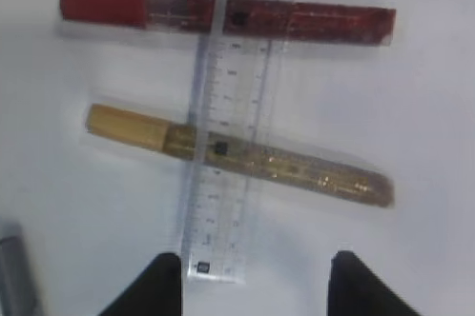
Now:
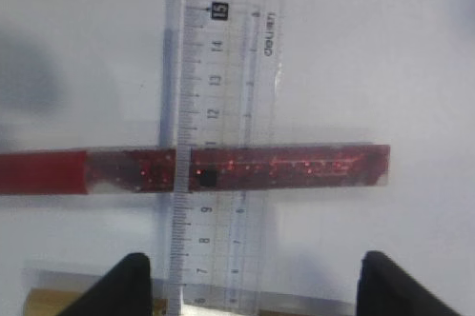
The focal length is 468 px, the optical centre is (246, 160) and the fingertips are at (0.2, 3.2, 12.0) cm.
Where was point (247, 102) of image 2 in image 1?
out of view
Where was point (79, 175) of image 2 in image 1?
[139, 10]
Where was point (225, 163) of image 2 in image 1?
[255, 7]
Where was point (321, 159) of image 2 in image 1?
[335, 14]
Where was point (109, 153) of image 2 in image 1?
out of view
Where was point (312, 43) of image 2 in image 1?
out of view
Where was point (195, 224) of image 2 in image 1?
[225, 58]
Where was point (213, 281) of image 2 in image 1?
[236, 108]
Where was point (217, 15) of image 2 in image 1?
out of view
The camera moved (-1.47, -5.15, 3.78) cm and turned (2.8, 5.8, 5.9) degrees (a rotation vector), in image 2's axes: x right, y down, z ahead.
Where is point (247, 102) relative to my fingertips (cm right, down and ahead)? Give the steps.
Same point in image 1: out of view, so can't triangulate
Depth by eye ≈ 15.3 cm
Right of the camera = (x − centre x) × depth ÷ focal length = (247 − 246) × 15.3 ÷ 468 = 0.0 cm
Down from the camera = (y − centre y) × depth ÷ focal length = (102 − 160) × 15.3 ÷ 468 = -1.9 cm
From the fingertips = (right, down, depth) − fingertips = (0.0, -1.9, 15.3) − (0.2, 3.2, 12.0) = (-0.2, -5.1, 3.3) cm
Would the fingertips close on that exact spot? no
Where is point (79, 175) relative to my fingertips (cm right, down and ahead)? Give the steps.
Same point in image 1: (139, 10)
Lens distortion: small
With the camera's turn undone = (139, 10) rotated by (-2.8, -5.8, -5.9) degrees = (76, 45)
Disparity in y = 45 − 175 = -130 px
Pixels from centre = 45 − 160 = -115 px
Depth = (focal length × move down − pixels from centre × move ahead) ÷ disparity = (468 × (-5.15) − (-115) × 3.78) ÷ (-130) = (-2410.2 − (-434.7)) ÷ (-130) = -1975.5 ÷ (-130) = 15.2 cm
Right of the camera = (x − centre x) × depth ÷ focal length = (79 − 246) × 15.2 ÷ 468 = -5.4 cm
Down from the camera = (y − centre y) × depth ÷ focal length = (175 − 160) × 15.2 ÷ 468 = 0.5 cm
From the fingertips = (right, down, depth) − fingertips = (-5.4, 0.5, 15.2) − (0.2, 3.2, 12.0) = (-5.6, -2.7, 3.2) cm
Would the fingertips close on that exact spot? no
